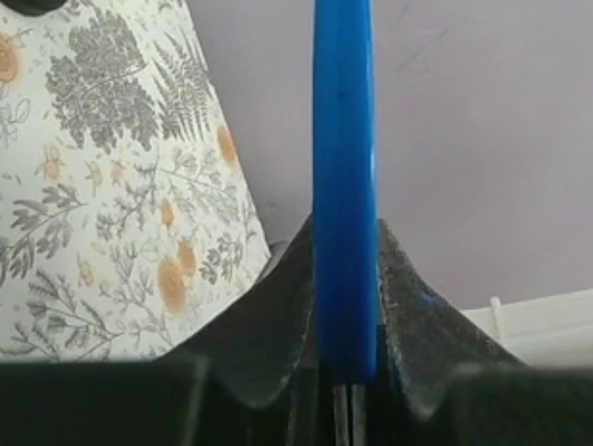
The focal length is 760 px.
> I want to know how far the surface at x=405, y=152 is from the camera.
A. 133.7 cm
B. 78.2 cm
B
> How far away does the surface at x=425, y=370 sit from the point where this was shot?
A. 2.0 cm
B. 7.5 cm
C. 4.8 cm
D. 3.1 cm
B
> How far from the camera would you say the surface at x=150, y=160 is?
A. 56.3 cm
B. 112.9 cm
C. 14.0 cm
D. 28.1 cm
A
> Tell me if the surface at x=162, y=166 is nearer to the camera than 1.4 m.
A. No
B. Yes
B
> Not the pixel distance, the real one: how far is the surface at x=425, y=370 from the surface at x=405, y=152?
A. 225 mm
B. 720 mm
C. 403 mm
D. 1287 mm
B
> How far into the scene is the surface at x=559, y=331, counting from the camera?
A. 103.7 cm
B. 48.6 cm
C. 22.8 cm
B
